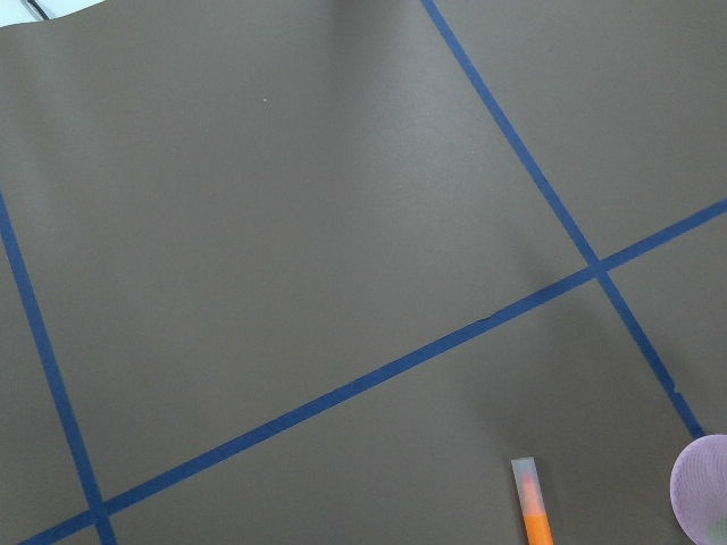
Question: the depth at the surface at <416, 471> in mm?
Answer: 370

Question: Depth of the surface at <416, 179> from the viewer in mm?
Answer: 426

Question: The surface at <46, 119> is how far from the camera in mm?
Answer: 435

